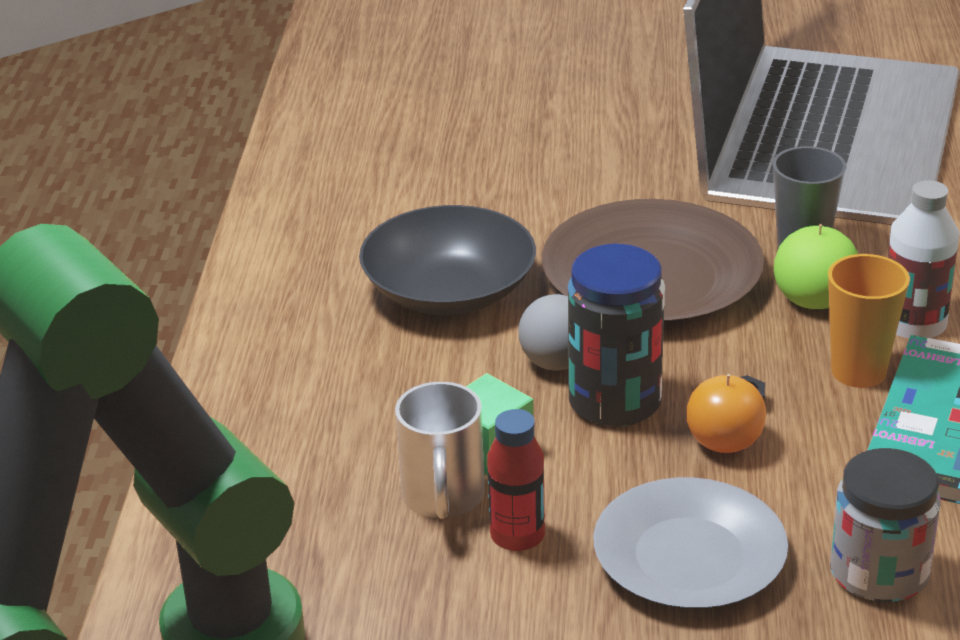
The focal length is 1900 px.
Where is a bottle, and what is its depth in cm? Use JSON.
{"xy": [516, 483], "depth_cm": 144.7}
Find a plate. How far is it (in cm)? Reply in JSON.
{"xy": [690, 542], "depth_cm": 148.2}
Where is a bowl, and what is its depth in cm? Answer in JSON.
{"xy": [447, 258], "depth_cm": 182.0}
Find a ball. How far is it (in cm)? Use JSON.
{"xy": [546, 332], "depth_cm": 163.5}
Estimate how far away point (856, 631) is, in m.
1.403
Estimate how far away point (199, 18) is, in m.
4.219
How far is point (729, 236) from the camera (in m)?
1.814
